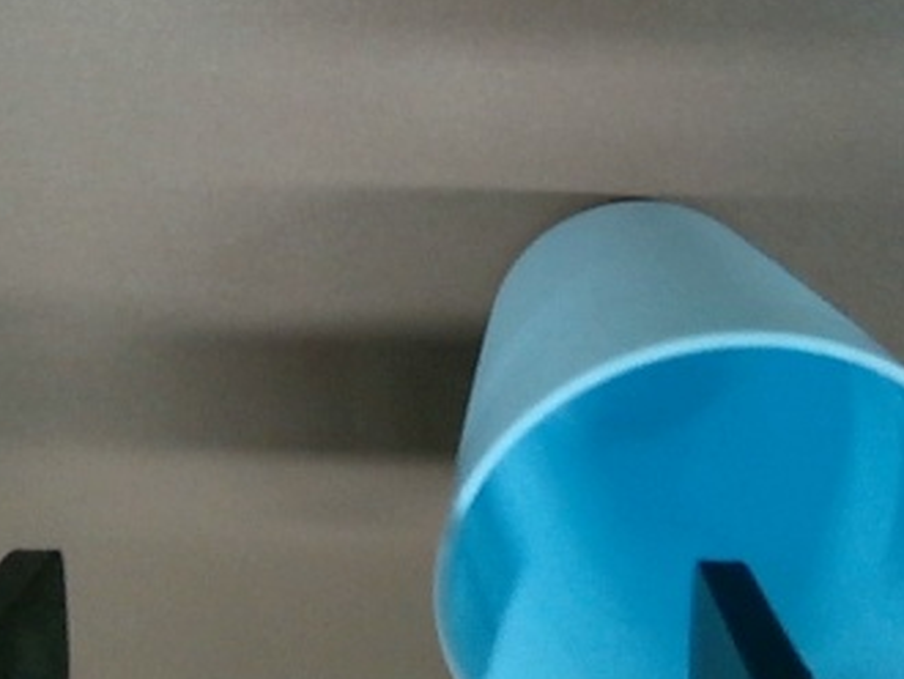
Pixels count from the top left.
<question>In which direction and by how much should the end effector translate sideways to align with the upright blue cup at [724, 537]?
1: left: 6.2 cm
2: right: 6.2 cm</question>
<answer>2</answer>
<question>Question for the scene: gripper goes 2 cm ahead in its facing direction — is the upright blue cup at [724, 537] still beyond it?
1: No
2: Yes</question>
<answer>2</answer>
